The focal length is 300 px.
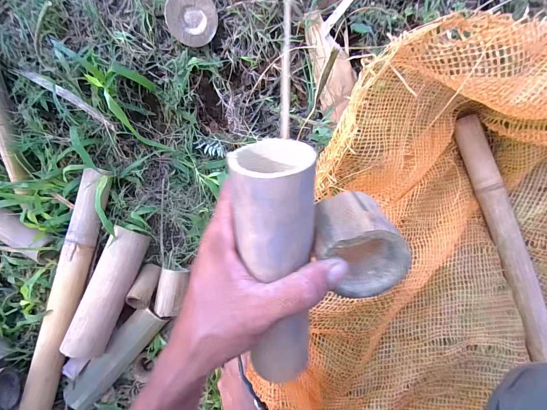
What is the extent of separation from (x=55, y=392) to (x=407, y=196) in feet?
2.135

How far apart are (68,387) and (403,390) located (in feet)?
1.743

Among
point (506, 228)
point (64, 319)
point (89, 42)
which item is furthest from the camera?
point (506, 228)

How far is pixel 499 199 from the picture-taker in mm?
529

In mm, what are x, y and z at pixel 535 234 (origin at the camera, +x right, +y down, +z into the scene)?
(453, 50, 541)

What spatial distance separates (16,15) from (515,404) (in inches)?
31.15

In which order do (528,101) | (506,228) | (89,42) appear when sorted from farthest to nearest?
(506,228) → (89,42) → (528,101)

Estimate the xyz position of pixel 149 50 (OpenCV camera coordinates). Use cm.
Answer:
(-17.9, -22.3, 41.9)

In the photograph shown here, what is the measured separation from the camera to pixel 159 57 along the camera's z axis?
16.69 inches

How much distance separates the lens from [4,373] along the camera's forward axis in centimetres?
44.2

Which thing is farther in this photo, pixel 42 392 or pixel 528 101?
pixel 42 392

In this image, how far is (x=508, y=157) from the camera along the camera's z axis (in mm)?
516

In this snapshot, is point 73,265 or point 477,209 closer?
point 73,265

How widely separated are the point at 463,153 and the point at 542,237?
0.193 metres

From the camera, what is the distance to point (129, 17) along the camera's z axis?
0.407 m

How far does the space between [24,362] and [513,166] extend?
0.889 meters

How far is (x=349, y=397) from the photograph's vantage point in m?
0.498

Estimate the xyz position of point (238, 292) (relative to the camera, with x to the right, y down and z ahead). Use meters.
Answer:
(-0.024, 0.059, 0.202)

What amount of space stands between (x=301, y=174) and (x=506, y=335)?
0.520 m

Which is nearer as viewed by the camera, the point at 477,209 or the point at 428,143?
the point at 428,143

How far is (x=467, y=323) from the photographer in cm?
48.6

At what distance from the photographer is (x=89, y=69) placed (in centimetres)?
37.4

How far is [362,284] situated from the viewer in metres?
0.224
